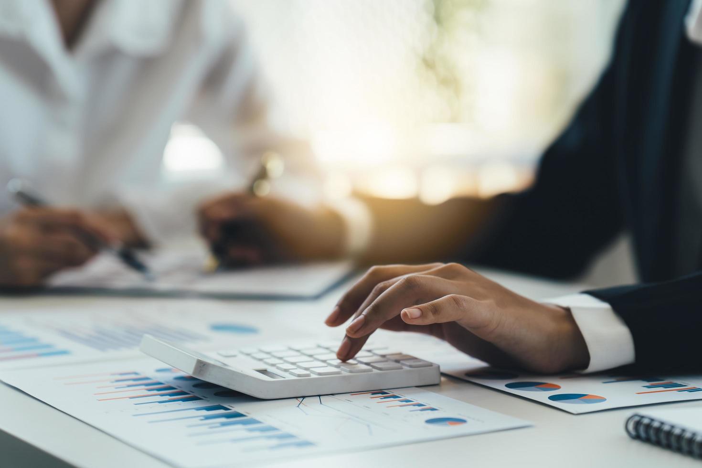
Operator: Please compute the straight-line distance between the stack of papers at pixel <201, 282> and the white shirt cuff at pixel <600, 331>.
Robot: roughly 42.8 cm
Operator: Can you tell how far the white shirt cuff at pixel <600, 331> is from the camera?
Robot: 65.7 cm or so.
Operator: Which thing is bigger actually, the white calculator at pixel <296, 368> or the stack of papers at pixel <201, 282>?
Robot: The stack of papers is the bigger object.
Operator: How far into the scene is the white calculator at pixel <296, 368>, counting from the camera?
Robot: Close to 62.8 cm.
